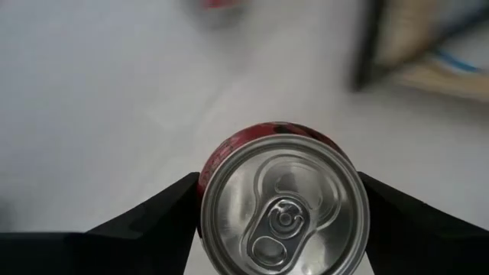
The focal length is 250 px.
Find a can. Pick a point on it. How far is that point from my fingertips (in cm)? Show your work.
Where the fingertips would meet: pixel (269, 183), depth ≈ 11.0 cm
Can: pixel (283, 194), depth ≈ 7.7 cm
Forward = object depth − fingertip depth = 7.7 − 11.0 = -3.3 cm
Right of the fingertips ≈ 0.1 cm
Down from the fingertips ≈ -0.2 cm
Straight-line distance = √(forward² + right² + down²) = √((-3.3)² + 0.1² + (-0.2)²) = 3.3 cm
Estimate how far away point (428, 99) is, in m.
0.191
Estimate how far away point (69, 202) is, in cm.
20.9
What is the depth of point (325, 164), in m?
0.077
